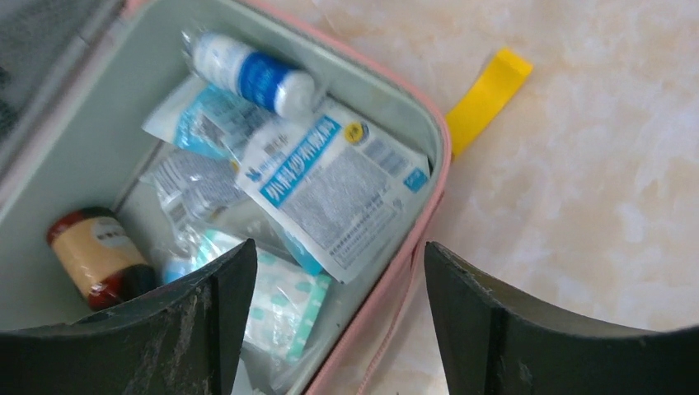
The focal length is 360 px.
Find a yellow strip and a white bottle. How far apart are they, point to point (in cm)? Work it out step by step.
Yellow strip: at (508, 70), depth: about 22.9 cm
White bottle: at (229, 63), depth: about 22.4 cm
Offset in the image plane: about 17.9 cm
Depth offset = 22.9 - 22.4 = 0.5 cm
Total distance = sqrt(offset in the image plane^2 + depth offset^2) = sqrt(17.9^2 + 0.5^2) = 17.9 cm
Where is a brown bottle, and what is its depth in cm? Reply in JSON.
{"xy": [110, 271], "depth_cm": 23.9}
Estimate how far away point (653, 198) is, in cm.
22.1
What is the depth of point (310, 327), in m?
0.229
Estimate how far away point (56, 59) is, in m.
0.218
